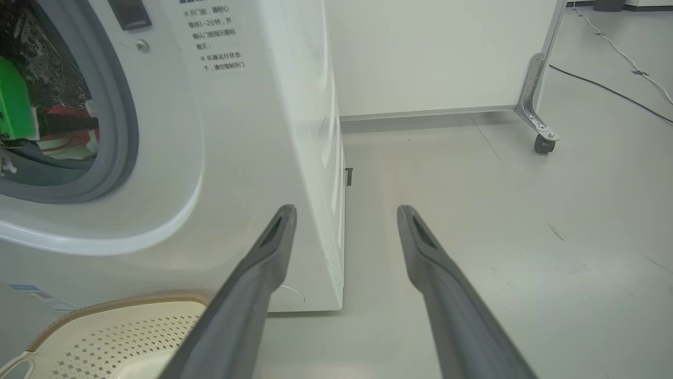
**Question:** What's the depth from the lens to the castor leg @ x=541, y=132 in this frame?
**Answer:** about 0.709 metres

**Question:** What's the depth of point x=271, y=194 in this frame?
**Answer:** about 0.243 metres

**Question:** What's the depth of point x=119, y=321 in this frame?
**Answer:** about 0.368 metres

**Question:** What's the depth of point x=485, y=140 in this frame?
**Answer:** about 0.794 metres

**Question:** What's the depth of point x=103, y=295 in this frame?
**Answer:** about 0.405 metres

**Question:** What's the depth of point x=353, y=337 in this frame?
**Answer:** about 0.419 metres

